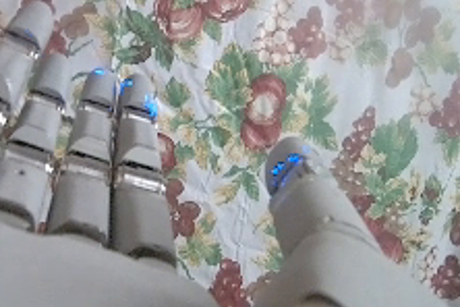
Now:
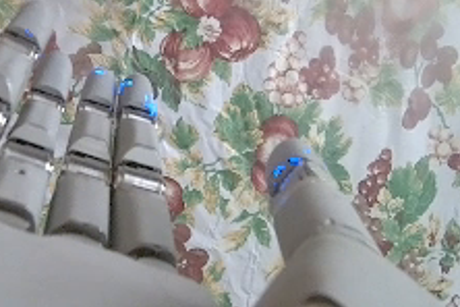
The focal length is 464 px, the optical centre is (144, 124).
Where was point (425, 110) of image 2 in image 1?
[408, 70]
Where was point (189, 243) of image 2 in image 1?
[182, 197]
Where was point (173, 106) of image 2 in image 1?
[165, 65]
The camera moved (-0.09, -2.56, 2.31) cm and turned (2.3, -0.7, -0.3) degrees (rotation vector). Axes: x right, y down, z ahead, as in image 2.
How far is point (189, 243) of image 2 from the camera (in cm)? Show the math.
Same point in image 1: (182, 197)
Lens distortion: small, but non-square pixels can throw off triangulation
Depth ≈ 59.7 cm
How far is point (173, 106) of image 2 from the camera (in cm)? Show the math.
Same point in image 1: (165, 65)
Lens distortion: small, but non-square pixels can throw off triangulation
Depth ≈ 58.1 cm
